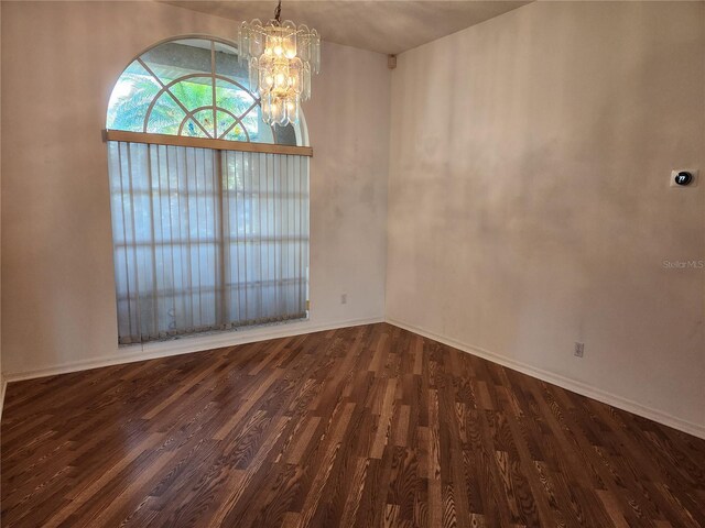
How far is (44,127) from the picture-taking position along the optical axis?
336 centimetres

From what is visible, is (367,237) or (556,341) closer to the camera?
(556,341)

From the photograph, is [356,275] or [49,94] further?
[356,275]

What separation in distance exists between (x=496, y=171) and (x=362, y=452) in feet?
8.75

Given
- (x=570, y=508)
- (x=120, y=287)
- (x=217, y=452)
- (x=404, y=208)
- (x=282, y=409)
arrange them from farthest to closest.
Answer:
1. (x=404, y=208)
2. (x=120, y=287)
3. (x=282, y=409)
4. (x=217, y=452)
5. (x=570, y=508)

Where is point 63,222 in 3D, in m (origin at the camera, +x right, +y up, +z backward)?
(-2.26, 0.32, -3.49)

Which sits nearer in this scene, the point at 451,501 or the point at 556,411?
the point at 451,501

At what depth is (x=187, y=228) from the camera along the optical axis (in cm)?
399

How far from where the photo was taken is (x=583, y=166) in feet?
10.9

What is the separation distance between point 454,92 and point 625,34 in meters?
1.55

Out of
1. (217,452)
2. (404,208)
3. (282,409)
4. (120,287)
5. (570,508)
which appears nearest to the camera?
(570,508)

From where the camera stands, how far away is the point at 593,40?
3.19 metres

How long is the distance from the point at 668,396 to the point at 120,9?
194 inches

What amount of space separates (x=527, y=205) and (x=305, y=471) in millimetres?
2700

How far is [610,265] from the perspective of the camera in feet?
10.5

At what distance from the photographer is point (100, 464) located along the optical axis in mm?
2389

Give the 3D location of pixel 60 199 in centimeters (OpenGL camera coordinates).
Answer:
(-227, 50, -346)

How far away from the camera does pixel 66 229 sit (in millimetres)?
3500

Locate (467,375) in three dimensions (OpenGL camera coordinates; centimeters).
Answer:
(96, -93, -372)

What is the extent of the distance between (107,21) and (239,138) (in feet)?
4.33

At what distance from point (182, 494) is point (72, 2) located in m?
3.55

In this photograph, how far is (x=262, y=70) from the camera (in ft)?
8.73

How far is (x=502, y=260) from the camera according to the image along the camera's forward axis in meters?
3.95
